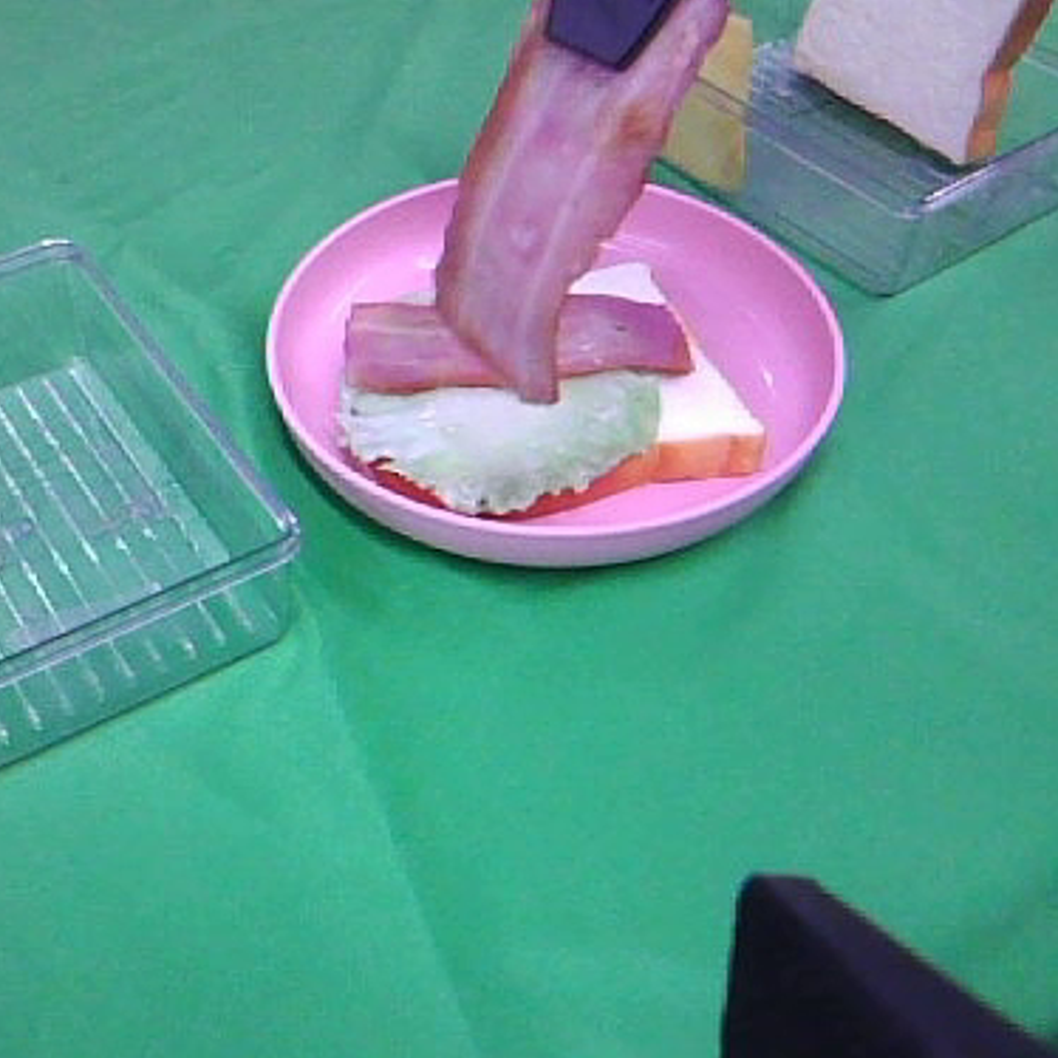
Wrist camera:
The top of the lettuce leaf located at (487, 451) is 2.8 cm above the table.
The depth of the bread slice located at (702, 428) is 49.2 cm.
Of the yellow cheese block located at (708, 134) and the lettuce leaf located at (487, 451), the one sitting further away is the yellow cheese block.
